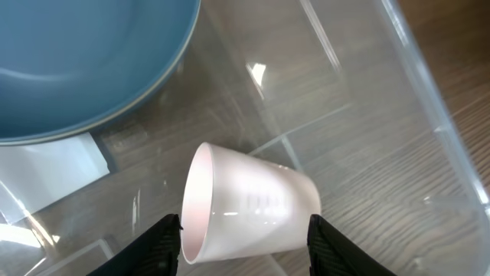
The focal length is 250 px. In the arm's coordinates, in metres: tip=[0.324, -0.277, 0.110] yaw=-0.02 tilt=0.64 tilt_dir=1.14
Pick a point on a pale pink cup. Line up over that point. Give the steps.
Pale pink cup: pixel (253, 199)
Spot straight below the gripper: (224, 212)
Error right in the picture ≈ 0.017 m
Error up in the picture ≈ 0.005 m
Picture right, in the arm's axes = (cos(yaw), sin(yaw)) = (cos(-0.02), sin(-0.02)) = (1.000, -0.020)
Picture up, in the arm's axes = (-sin(yaw), cos(yaw)) = (0.020, 1.000)
Move = error right × picture right + error up × picture up = 0.017 × (1.000, -0.020) + 0.005 × (0.020, 1.000) = (0.017, 0.005) m
Target = tip + move = (0.324, -0.277) + (0.017, 0.005) = (0.341, -0.272) m
Distance to move = √(0.017² + 0.005²) = 0.018 m
Lined up before the move (within 0.02 m)? 0.018 < 0.02, so yes
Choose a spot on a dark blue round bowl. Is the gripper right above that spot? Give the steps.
Dark blue round bowl: pixel (93, 50)
Spot straight below the gripper: (224, 212)
Error right in the picture ≈ -0.084 m
Error up in the picture ≈ 0.103 m
Picture right, in the arm's axes = (cos(yaw), sin(yaw)) = (cos(-0.02), sin(-0.02)) = (1.000, -0.020)
Picture up, in the arm's axes = (-sin(yaw), cos(yaw)) = (0.020, 1.000)
Move = error right × picture right + error up × picture up = -0.084 × (1.000, -0.020) + 0.103 × (0.020, 1.000) = (-0.082, 0.105) m
Target = tip + move = (0.324, -0.277) + (-0.082, 0.105) = (0.242, -0.172) m
Distance to move = √((-0.082)² + 0.105²) = 0.133 m
Lined up (within 0.02 m)? 0.133 ≥ 0.02, so no
